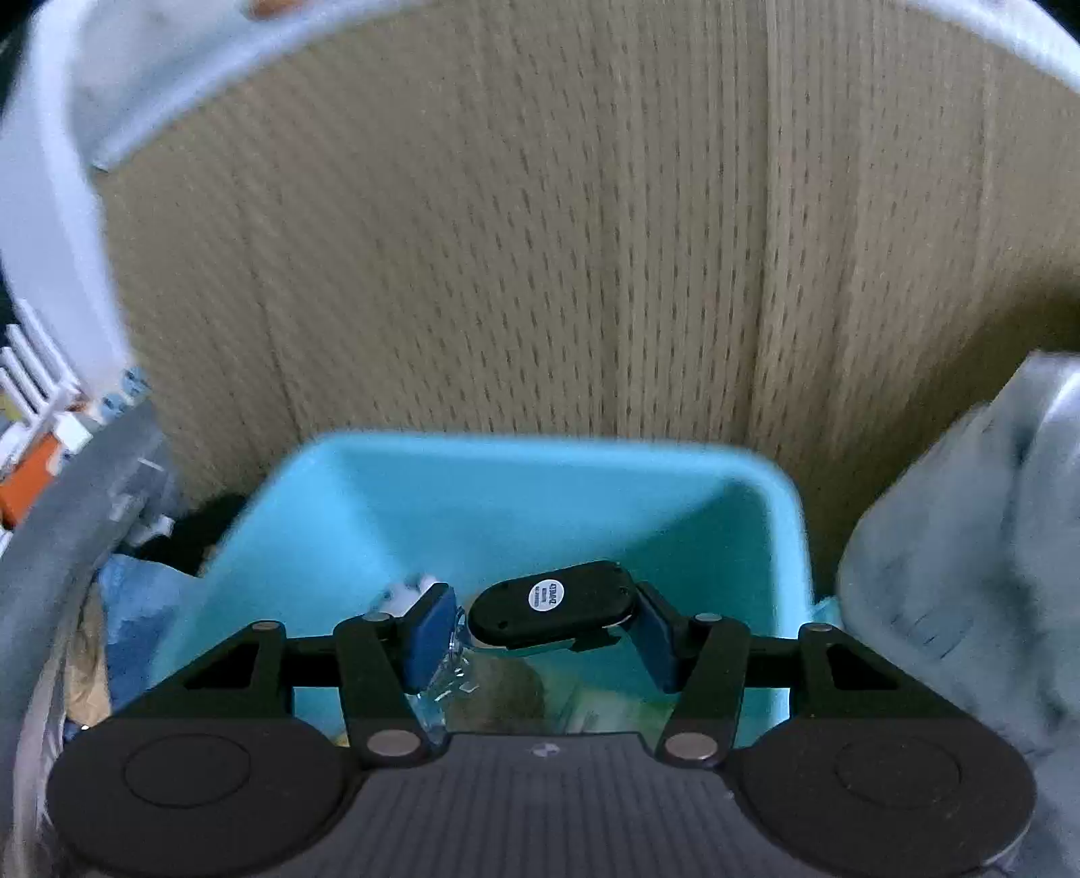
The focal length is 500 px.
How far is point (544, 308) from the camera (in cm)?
29.4
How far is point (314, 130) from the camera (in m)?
0.239
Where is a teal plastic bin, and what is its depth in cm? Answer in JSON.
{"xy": [362, 513], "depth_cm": 29.5}
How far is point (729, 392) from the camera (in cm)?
29.6
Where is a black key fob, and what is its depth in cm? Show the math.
Position in the image: (586, 598)
Edge pixels: (469, 624), (634, 590)
Apparent size = √((634 - 469)² + (624 - 590)²) = 168 px
Physical size ≈ 4.4 cm
Distance = focal length · physical size / apparent size = 500 · 4.4 / 168 = 13.1 cm
